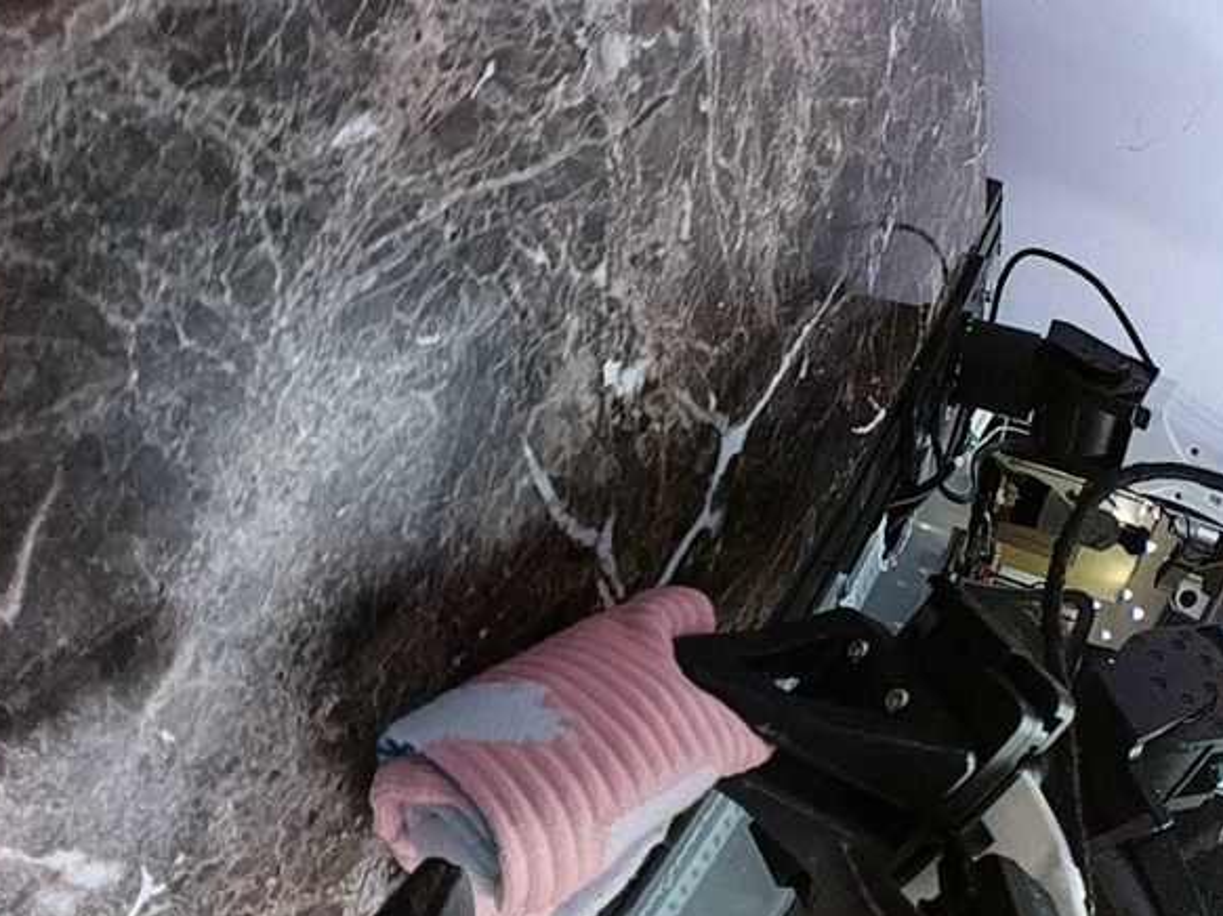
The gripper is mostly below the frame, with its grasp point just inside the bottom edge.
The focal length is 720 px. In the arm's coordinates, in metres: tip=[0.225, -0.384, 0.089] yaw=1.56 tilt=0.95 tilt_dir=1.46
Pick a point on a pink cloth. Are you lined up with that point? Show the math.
Pink cloth: at (545, 776)
Going straight down, the gripper lands at: (432, 755)
Offset right in the picture: about 0.012 m
Offset up in the picture: about -0.006 m
Picture right, in the arm's axes = (cos(yaw), sin(yaw)) = (cos(1.56), sin(1.56)) = (0.011, 1.000)
Picture up, in the arm's axes = (-sin(yaw), cos(yaw)) = (-1.000, 0.011)
Move = offset right * picture right + offset up * picture up = 0.012 * (0.011, 1.000) + (-0.006) * (-1.000, 0.011) = (0.006, 0.012) m
Target = tip + move = (0.225, -0.384) + (0.006, 0.012) = (0.231, -0.372) m
Length of the move = sqrt(0.006^2 + 0.012^2) = 0.013 m
Lined up (within 0.02 m)? 0.013 < 0.02, so yes
